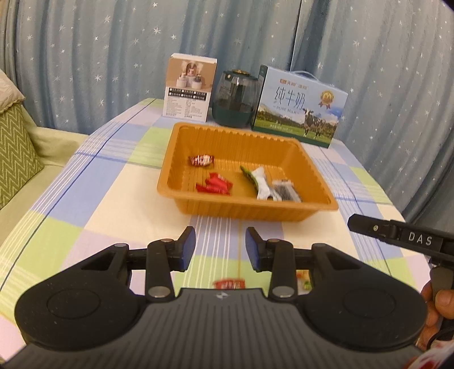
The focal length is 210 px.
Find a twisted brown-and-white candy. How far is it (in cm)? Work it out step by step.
Location: (201, 160)
Edge pixels: (190, 160), (213, 160)
Span in pixels = 213 - 190 = 23 px
Real span ≈ 4.6 cm
Depth = focal length · real span / span in pixels = 210 · 4.6 / 23 = 42.0 cm
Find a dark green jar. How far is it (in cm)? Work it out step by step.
Location: (235, 98)
Edge pixels: (214, 94), (256, 104)
Span in pixels = √((256 - 214)² + (104 - 94)²) = 43 px
Real span ≈ 12.6 cm
Depth = focal length · real span / span in pixels = 210 · 12.6 / 43 = 61.5 cm
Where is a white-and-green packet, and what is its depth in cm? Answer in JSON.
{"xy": [259, 181], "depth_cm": 38.0}
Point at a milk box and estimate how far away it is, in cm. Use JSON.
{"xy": [298, 108], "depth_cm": 58.7}
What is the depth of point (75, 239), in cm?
23.4
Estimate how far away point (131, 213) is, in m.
0.30
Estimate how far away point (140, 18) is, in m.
0.60
